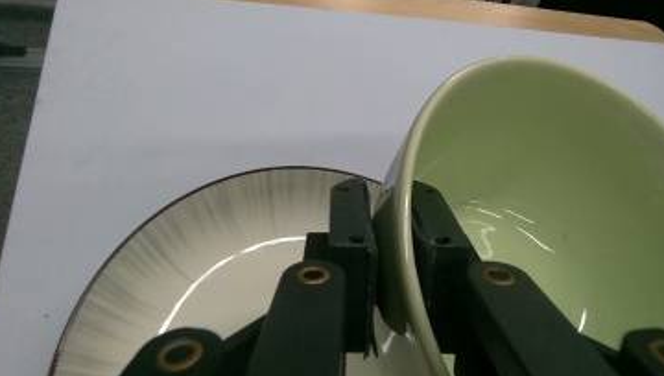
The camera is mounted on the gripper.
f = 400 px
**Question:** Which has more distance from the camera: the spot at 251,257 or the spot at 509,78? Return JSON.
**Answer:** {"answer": "spot at 251,257"}

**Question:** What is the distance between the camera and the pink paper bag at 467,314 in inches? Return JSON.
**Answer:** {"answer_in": null}

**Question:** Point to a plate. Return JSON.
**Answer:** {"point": [179, 273]}

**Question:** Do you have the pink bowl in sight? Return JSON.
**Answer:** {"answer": false}

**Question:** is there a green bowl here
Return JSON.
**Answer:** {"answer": true}

